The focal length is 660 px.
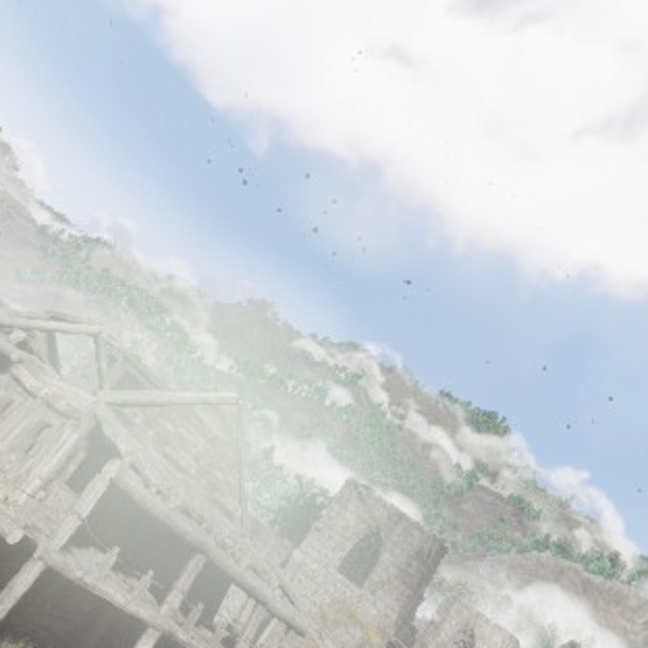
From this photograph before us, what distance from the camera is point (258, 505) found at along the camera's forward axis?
137 ft

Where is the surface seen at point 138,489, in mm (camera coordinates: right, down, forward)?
(-4677, 4048, 17119)

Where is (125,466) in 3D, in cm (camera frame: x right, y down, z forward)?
(-493, 343, 1685)

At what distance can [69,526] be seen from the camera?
1578 centimetres

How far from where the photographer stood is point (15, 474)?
17.6m

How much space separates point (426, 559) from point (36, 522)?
22.0 meters

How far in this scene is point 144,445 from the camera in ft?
64.7

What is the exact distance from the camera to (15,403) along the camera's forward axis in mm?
19710

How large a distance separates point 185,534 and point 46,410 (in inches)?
206

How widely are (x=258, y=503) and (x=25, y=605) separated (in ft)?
79.8

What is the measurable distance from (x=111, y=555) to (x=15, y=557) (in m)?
2.61

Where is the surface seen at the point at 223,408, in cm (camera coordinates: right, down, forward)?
(-329, 263, 2198)

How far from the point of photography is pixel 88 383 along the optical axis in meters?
41.9

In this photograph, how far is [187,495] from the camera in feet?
66.4

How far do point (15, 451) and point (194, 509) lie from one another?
5020 millimetres

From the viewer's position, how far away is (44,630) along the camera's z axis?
728 inches

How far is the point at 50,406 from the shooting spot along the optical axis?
18900 mm
